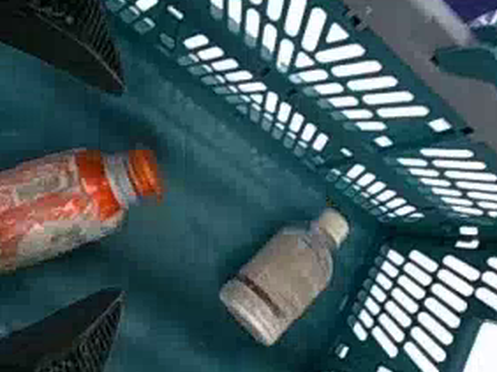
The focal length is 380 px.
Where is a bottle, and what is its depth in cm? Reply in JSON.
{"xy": [44, 207], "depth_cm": 24.2}
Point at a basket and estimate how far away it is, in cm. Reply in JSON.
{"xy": [496, 244], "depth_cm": 30.4}
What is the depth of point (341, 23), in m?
0.199
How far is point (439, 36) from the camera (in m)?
0.174
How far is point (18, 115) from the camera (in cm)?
30.3
